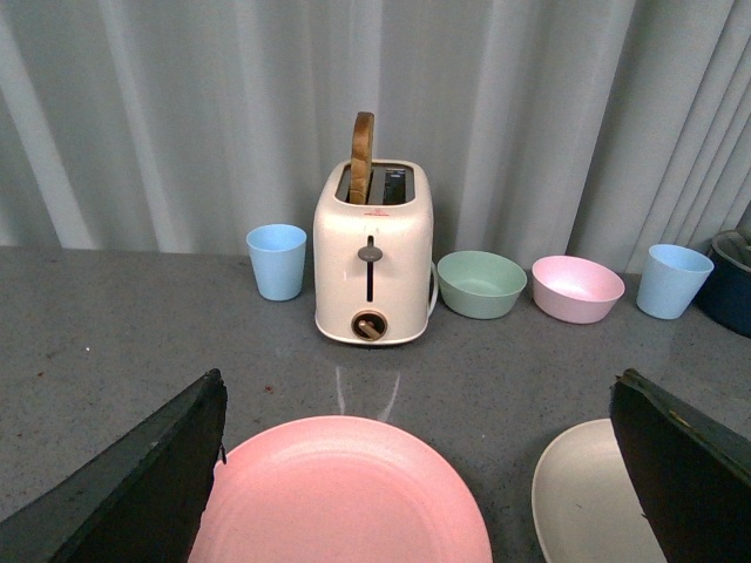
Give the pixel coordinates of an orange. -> I can't find the orange in this picture.
